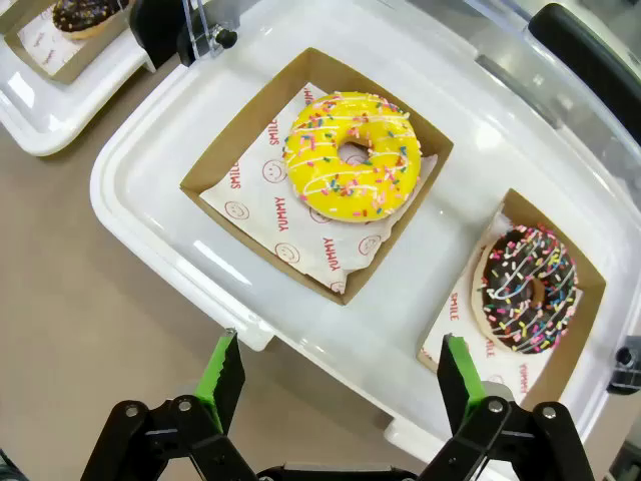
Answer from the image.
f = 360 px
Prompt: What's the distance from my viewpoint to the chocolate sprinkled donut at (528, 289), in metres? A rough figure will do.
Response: 0.23 metres

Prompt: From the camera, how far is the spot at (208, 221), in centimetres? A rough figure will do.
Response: 25 centimetres

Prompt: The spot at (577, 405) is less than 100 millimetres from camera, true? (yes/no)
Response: no

